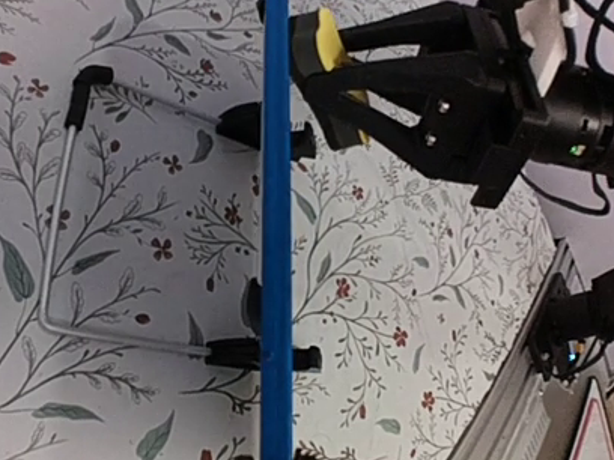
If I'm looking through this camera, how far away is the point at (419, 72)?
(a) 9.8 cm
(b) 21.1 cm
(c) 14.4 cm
(b)
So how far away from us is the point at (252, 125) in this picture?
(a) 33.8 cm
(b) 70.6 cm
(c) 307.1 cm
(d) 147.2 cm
(a)
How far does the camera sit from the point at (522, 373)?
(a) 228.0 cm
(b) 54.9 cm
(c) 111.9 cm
(b)
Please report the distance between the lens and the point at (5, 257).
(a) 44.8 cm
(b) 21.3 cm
(b)
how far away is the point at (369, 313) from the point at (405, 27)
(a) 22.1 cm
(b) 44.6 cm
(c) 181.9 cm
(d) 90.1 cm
(a)
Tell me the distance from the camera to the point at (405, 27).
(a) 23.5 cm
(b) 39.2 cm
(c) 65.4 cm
(a)
